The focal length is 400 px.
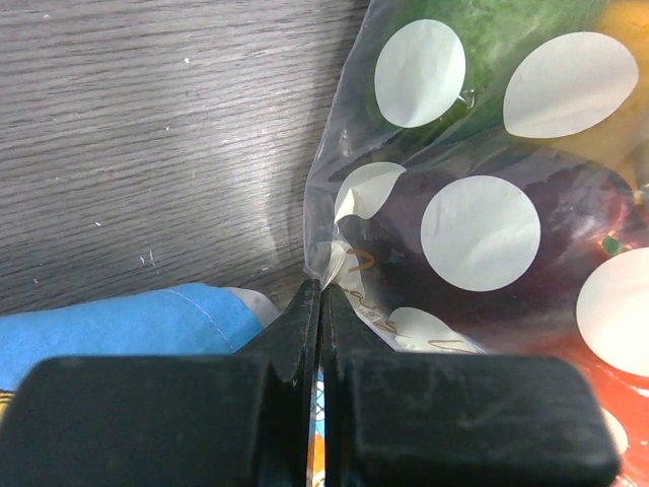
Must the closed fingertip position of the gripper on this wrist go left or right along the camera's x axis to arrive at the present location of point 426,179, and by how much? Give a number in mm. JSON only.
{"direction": "right", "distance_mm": 33}

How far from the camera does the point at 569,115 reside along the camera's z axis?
0.10 metres

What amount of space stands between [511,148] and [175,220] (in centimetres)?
10.3

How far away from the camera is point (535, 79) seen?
0.333 feet

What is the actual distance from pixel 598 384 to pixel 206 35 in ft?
0.47

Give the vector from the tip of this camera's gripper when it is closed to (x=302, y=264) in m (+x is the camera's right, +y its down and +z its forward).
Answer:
(-0.006, -0.010, 0.006)

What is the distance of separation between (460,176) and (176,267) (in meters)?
0.10

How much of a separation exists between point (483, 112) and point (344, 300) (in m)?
0.07

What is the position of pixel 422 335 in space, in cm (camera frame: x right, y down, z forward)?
(3.0, 2.7, 12.1)

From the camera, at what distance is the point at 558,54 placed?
0.322 ft

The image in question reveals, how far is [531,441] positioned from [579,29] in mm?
104

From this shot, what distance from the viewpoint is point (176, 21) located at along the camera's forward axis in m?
0.12

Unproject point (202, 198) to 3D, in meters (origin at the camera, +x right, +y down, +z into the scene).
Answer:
(-0.041, -0.016, 0.132)

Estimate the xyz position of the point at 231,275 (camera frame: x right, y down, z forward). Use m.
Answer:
(-0.033, 0.011, 0.143)

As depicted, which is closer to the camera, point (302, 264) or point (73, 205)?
point (73, 205)

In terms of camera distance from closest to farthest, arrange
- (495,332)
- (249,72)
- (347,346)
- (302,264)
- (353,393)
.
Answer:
(353,393), (347,346), (495,332), (249,72), (302,264)

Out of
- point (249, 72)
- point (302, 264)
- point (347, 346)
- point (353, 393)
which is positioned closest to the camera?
point (353, 393)

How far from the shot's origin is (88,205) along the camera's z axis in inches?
4.62

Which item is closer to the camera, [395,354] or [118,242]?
[395,354]

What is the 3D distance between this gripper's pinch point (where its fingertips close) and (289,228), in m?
0.03

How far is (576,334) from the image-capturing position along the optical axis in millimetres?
96

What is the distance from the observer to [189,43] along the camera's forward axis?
0.391ft

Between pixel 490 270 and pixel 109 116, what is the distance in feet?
0.38

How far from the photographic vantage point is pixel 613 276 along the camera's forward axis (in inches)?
3.56

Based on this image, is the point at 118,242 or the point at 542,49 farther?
the point at 118,242

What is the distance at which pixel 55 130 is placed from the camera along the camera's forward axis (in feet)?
0.36
